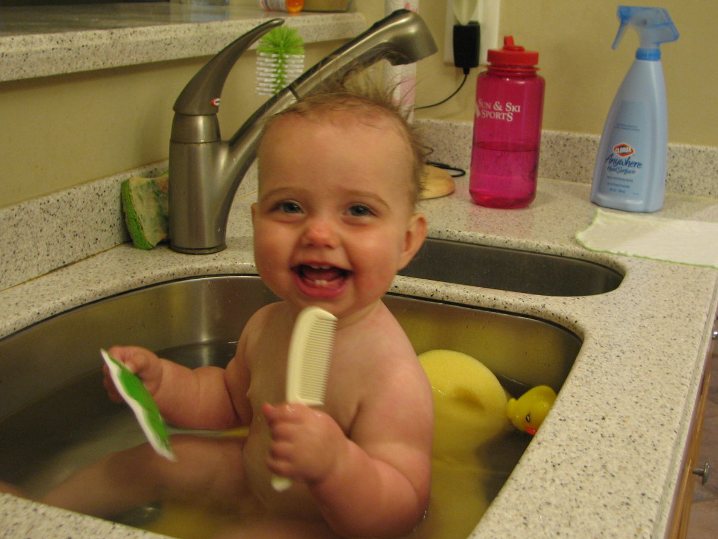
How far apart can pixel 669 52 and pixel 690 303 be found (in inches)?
25.1

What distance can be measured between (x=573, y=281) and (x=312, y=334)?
24.5 inches

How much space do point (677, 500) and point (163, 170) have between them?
0.82 meters

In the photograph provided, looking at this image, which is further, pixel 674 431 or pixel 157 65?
pixel 157 65

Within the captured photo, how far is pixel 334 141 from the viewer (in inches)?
26.8

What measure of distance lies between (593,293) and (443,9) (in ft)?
2.34

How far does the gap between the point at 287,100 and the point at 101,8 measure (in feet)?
1.83

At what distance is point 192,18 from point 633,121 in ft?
2.40

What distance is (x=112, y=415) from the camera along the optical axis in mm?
894

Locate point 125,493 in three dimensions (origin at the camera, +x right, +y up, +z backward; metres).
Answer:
(-0.23, -0.22, -0.76)

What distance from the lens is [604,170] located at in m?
1.32

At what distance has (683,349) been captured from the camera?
0.78 meters

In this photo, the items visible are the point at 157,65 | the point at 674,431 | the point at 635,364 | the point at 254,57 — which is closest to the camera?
the point at 674,431

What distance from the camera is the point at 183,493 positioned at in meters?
0.78

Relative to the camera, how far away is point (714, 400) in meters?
2.48

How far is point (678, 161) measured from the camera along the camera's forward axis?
141 cm

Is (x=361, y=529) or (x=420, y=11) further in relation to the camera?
(x=420, y=11)

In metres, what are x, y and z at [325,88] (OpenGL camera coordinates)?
(-0.04, 0.19, -0.83)

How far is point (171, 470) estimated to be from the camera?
79 centimetres

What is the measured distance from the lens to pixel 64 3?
145 centimetres

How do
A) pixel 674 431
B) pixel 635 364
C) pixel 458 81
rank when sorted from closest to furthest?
pixel 674 431 < pixel 635 364 < pixel 458 81

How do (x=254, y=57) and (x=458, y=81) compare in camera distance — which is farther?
(x=458, y=81)

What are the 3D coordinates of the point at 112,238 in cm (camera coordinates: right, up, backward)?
(-34, 4, -107)
